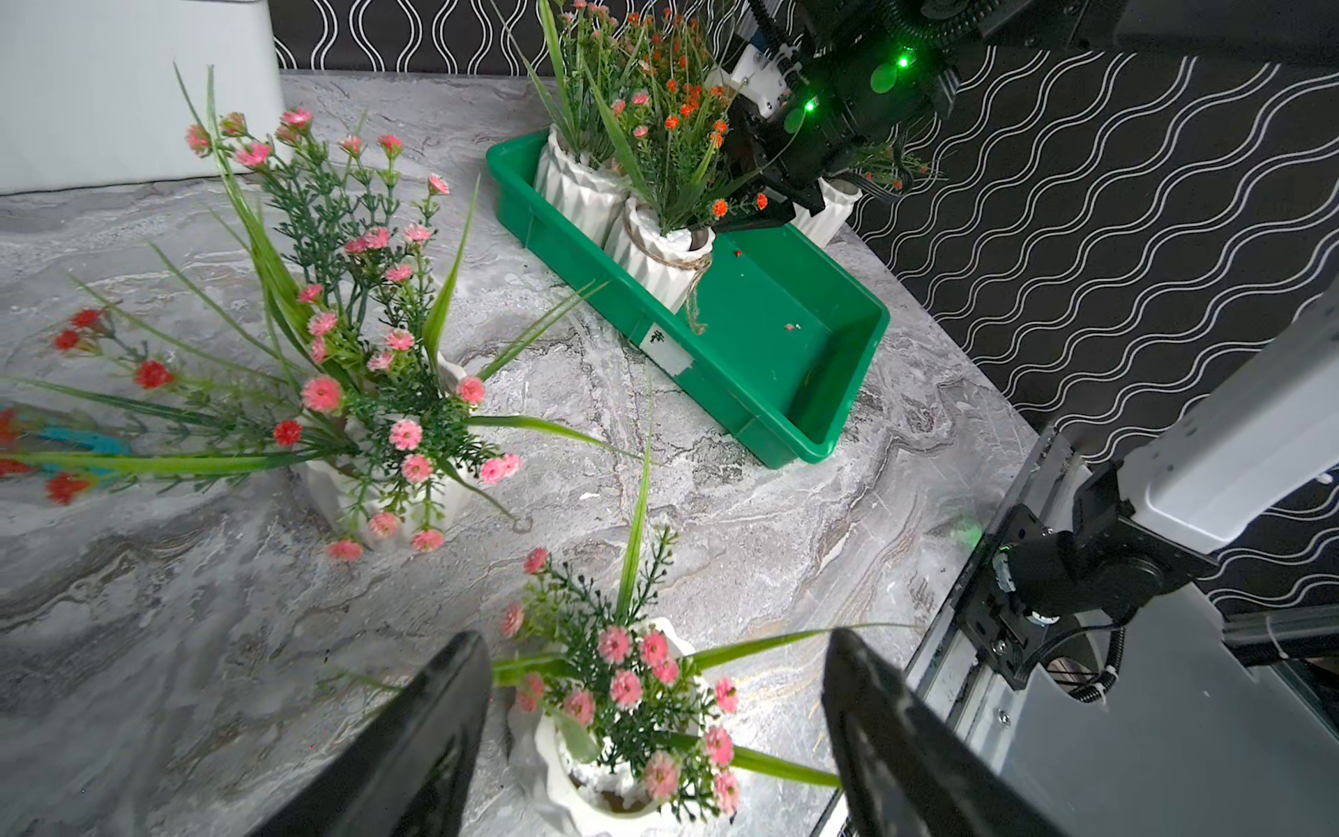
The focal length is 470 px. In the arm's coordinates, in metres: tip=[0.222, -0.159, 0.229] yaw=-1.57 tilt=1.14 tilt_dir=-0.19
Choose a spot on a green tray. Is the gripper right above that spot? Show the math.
Green tray: at (774, 379)
Spot straight below the gripper: (578, 696)
Error right in the picture: about 0.214 m
Error up in the picture: about 0.286 m
Picture right, in the arm's axes = (cos(yaw), sin(yaw)) = (cos(-1.57), sin(-1.57)) = (0.001, -1.000)
Picture up, in the arm's axes = (-sin(yaw), cos(yaw)) = (1.000, 0.001)
Move = error right * picture right + error up * picture up = 0.214 * (0.001, -1.000) + 0.286 * (1.000, 0.001) = (0.286, -0.214) m
Target = tip + move = (0.222, -0.159) + (0.286, -0.214) = (0.508, -0.373) m
Length of the move = sqrt(0.286^2 + (-0.214)^2) = 0.357 m
Lined up (within 0.02 m)? 0.357 >= 0.02, so no
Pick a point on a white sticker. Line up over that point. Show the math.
White sticker: at (657, 344)
Spot straight below the gripper: (578, 696)
Error right in the picture: about 0.073 m
Error up in the picture: about 0.261 m
Picture right, in the arm's axes = (cos(yaw), sin(yaw)) = (cos(-1.57), sin(-1.57)) = (0.001, -1.000)
Picture up, in the arm's axes = (-sin(yaw), cos(yaw)) = (1.000, 0.001)
Move = error right * picture right + error up * picture up = 0.073 * (0.001, -1.000) + 0.261 * (1.000, 0.001) = (0.261, -0.073) m
Target = tip + move = (0.222, -0.159) + (0.261, -0.073) = (0.483, -0.232) m
Length of the move = sqrt(0.261^2 + (-0.073)^2) = 0.271 m
Already lined up (within 0.02 m)? 0.271 >= 0.02, so no
